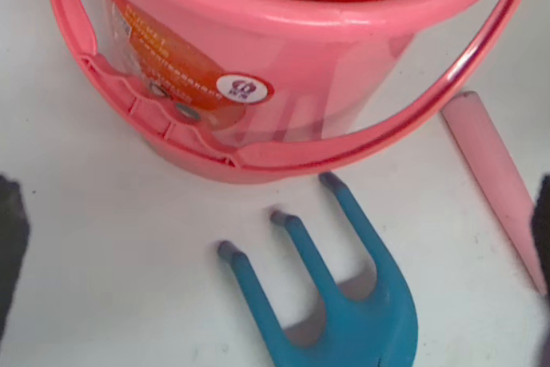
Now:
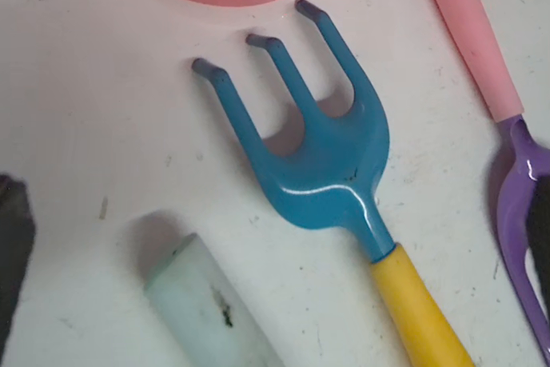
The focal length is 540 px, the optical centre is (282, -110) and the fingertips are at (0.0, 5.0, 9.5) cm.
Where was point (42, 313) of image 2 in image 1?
out of view
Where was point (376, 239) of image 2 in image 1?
out of view
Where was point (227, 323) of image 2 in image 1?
out of view
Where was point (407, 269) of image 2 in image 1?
out of view
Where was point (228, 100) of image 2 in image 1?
[250, 288]
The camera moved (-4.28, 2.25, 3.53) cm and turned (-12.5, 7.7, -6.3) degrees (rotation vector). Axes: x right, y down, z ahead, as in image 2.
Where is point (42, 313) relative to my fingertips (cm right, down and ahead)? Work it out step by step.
Same point in image 1: out of view, so can't triangulate
Estimated depth ≈ 19.4 cm
Right of the camera ≈ -8.6 cm
Down from the camera ≈ 14.3 cm
Offset = (right, down, depth) - fingertips = (-8.6, 14.3, 19.4) - (0.0, 5.0, 9.5) = (-8.6, 9.3, 9.9) cm
Would closing now pinch that exact spot? no
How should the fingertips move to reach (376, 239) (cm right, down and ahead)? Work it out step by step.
Same point in image 1: out of view, so can't triangulate
Estimated depth ≈ 23.0 cm
Right of the camera ≈ 4.0 cm
Down from the camera ≈ 13.9 cm
Offset = (right, down, depth) - fingertips = (4.0, 13.9, 23.0) - (0.0, 5.0, 9.5) = (4.0, 8.9, 13.5) cm
Would closing now pinch that exact spot? no
